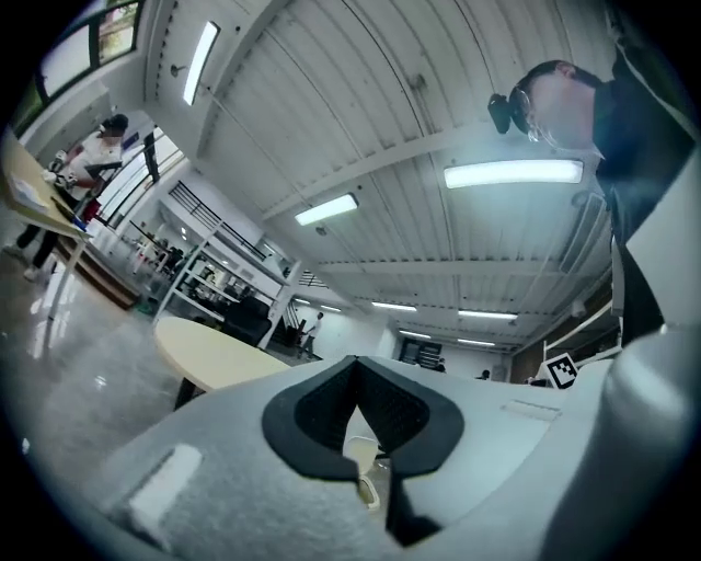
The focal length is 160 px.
(1) Pick the farther one: the spot at <404, 274> or the spot at <461, 370>.
Solution: spot at <461, 370>
(2) Pick the farther one: the spot at <245, 353> or the spot at <369, 261>.
Solution: spot at <369, 261>
(3) Pick the farther one: the spot at <269, 219> or the spot at <501, 335>.
Solution: spot at <501, 335>
(4) what is distance of the spot at <337, 342> to the camera
Use meters. Round it.
Solution: 5.7
(5) Compute the norm of the vector from the spot at <245, 353> to the spot at <461, 370>. Use meters. Round it.
Solution: 6.4
